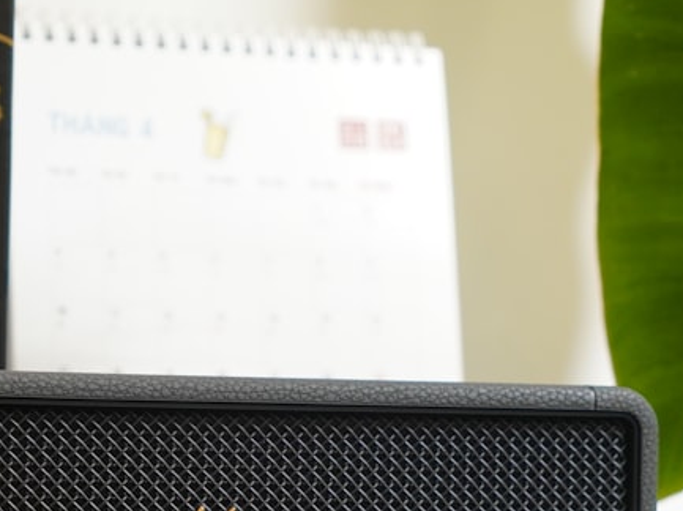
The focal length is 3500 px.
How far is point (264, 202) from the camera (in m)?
1.208
